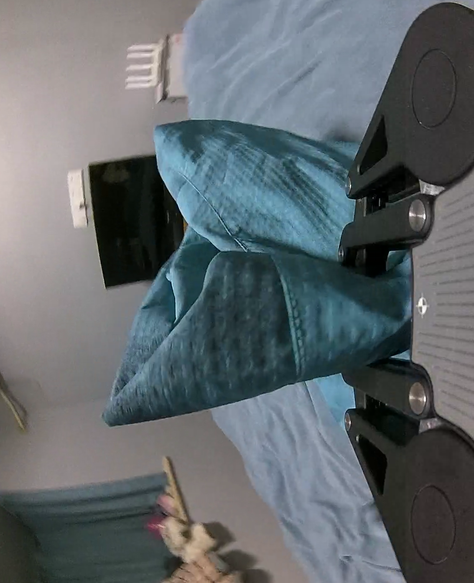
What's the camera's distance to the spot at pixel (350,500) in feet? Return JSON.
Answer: {"value_ft": 1.4}
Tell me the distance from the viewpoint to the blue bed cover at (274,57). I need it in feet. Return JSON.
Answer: {"value_ft": 1.4}
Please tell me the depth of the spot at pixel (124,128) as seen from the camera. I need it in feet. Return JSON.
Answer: {"value_ft": 4.9}
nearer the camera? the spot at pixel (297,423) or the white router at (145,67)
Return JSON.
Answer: {"value": "spot at pixel (297,423)"}
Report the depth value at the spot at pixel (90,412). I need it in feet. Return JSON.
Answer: {"value_ft": 7.3}
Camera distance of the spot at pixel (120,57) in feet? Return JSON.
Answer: {"value_ft": 4.1}
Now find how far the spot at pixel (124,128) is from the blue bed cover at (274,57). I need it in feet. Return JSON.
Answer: {"value_ft": 4.6}
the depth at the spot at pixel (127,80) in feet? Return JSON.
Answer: {"value_ft": 4.4}
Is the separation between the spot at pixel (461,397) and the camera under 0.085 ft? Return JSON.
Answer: {"value": false}
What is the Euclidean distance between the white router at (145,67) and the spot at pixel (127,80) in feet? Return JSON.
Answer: {"value_ft": 0.4}
